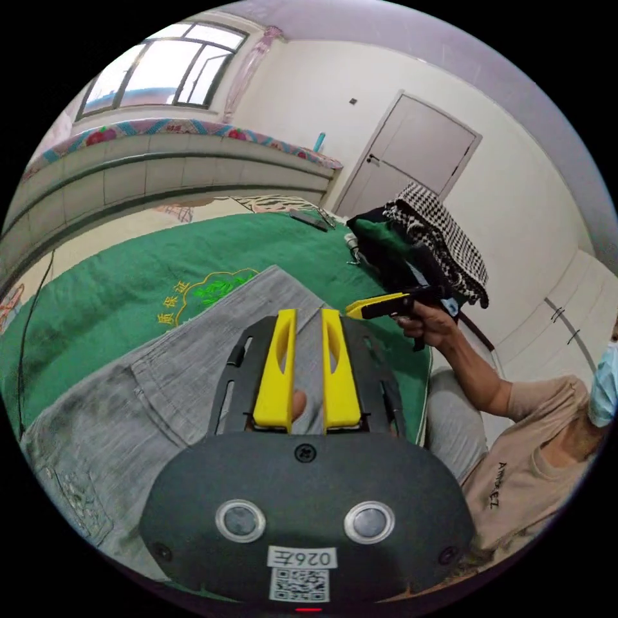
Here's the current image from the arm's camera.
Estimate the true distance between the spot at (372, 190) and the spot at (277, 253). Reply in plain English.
approx 2.71 m
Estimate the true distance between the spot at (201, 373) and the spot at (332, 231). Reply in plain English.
approx 0.94 m
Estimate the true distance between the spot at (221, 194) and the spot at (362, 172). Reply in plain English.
approx 2.25 m
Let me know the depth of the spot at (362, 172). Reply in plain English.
Estimated at 2.26 m.
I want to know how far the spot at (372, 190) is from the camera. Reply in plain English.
Around 2.35 m.
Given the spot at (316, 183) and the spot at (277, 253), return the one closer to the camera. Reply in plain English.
It looks like the spot at (277, 253) is nearer.
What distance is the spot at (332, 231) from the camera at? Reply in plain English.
The camera is 0.94 m from the spot at (332, 231).
